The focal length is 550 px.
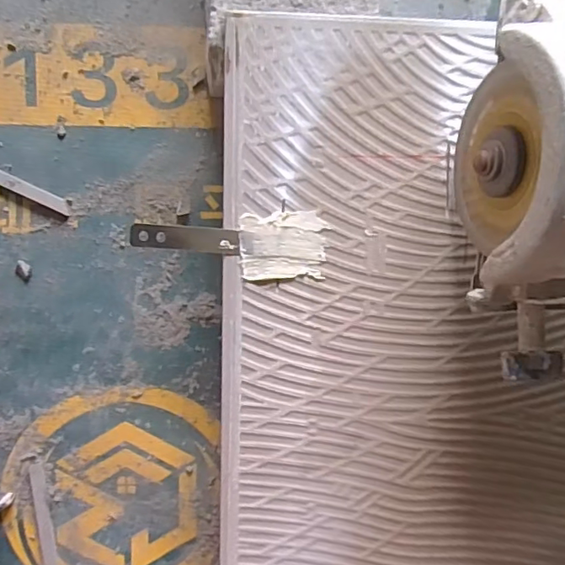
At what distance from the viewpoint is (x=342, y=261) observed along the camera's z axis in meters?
0.336

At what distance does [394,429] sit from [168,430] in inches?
6.00

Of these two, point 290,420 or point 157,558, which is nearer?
point 290,420

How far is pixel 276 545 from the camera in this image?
347 mm

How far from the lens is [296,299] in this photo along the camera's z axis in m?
0.333

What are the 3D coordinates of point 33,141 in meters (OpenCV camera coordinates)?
(-0.166, -0.093, 0.342)

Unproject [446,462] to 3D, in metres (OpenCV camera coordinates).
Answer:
(0.100, 0.113, 0.363)

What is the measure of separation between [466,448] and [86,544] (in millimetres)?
266

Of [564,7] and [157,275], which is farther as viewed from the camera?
[157,275]

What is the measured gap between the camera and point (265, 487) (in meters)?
0.343

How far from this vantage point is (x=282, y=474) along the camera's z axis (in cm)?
34.4

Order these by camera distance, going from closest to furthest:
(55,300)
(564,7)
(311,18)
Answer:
(564,7) → (311,18) → (55,300)

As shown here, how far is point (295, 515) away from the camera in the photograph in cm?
34.8

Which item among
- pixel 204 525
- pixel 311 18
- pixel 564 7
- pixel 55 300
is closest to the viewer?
pixel 564 7

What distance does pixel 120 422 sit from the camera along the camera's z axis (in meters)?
0.372

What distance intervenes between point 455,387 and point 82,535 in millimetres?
273

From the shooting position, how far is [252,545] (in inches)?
13.59

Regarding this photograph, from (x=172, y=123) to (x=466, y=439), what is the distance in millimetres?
280

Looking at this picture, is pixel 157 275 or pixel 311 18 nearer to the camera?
pixel 311 18

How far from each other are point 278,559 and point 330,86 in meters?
0.290

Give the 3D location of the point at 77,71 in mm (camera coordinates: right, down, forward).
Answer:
(-137, -139, 344)

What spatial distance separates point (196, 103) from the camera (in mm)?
362

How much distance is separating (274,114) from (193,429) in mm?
222
